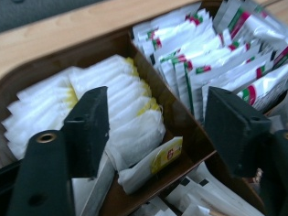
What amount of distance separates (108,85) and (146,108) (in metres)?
0.038

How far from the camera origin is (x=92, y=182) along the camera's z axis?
0.475 feet

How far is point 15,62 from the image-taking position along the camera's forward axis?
22.7 cm

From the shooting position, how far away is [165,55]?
0.575 feet

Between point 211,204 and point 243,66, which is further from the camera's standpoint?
point 243,66

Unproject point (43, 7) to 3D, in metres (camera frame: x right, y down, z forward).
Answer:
(-0.682, -0.686, 1.335)

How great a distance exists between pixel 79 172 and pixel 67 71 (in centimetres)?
11.6

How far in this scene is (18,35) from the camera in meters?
0.248

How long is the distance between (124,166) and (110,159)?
0.013 meters

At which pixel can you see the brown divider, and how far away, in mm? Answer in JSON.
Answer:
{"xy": [169, 108], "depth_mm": 174}

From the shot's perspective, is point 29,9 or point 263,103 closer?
point 263,103

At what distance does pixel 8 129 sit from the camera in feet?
0.474

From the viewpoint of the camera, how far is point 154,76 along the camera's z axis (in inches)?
6.82

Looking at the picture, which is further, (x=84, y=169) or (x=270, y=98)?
(x=270, y=98)

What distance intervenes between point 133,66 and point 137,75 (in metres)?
0.011

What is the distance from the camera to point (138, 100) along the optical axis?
0.555ft

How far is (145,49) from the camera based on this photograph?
174 millimetres

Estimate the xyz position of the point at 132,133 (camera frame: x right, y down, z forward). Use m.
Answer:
(-0.010, 0.020, 0.162)
